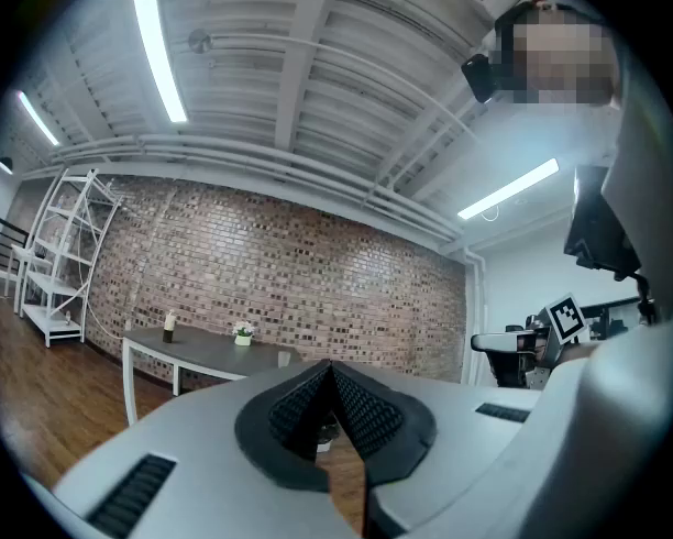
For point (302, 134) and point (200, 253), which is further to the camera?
point (302, 134)

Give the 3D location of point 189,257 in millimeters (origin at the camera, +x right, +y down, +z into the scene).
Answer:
(-1491, -123, 1353)

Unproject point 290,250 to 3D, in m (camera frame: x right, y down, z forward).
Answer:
(-0.493, -0.209, 1.747)

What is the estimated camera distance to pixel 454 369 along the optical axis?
2.238 metres

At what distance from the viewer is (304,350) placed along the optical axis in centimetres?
156.7

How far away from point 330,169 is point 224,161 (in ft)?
3.857

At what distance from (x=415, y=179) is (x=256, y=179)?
197.4cm

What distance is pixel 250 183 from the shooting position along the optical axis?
1.727 meters

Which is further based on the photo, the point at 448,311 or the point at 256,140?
the point at 448,311

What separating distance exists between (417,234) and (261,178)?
238.7 cm

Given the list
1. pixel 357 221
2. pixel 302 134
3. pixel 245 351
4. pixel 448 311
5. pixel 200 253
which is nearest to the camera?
pixel 245 351

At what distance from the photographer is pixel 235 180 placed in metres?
1.670

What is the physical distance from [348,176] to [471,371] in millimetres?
3340

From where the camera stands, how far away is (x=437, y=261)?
2.542 metres

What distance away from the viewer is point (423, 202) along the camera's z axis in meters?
2.221

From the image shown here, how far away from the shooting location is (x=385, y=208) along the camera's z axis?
2.066 meters

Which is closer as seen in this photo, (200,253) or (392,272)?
(200,253)

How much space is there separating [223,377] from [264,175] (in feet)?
6.909

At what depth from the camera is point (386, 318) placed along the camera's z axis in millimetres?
1972

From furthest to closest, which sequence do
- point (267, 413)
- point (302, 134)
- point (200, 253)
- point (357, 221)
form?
point (357, 221) > point (302, 134) > point (200, 253) > point (267, 413)

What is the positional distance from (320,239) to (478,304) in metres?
2.727

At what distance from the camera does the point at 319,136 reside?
5.050ft

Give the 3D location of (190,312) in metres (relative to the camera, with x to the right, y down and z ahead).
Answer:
(-1.406, 0.418, 1.260)
